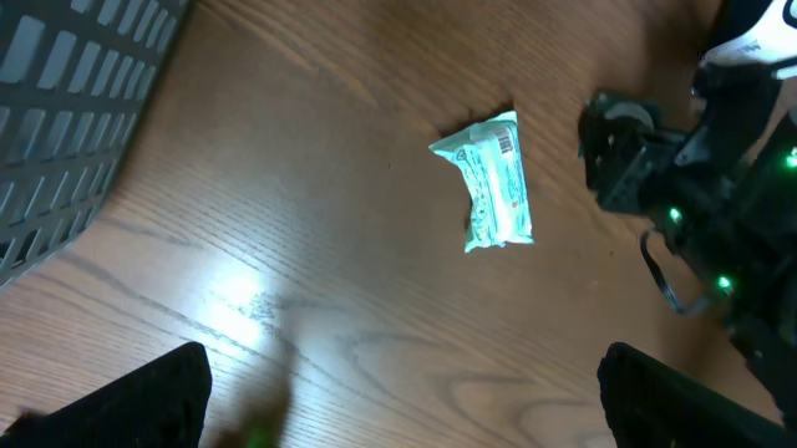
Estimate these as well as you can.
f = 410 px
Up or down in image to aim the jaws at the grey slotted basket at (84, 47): up
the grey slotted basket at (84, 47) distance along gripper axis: 13.7 cm
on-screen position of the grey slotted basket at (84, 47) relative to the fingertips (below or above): above
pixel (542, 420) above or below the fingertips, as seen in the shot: below
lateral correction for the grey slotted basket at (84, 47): left
